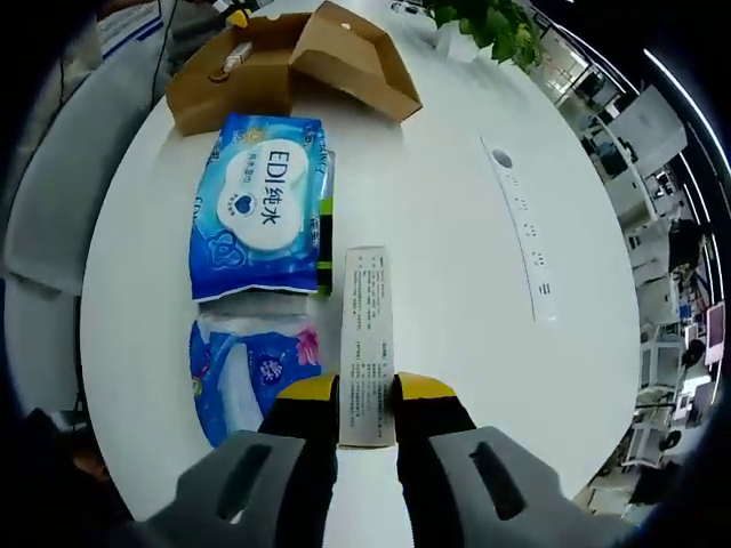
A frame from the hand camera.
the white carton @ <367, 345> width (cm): 2.6
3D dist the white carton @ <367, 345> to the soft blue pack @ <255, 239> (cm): 11.4
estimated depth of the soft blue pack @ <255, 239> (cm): 16.6
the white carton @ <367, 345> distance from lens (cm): 12.0
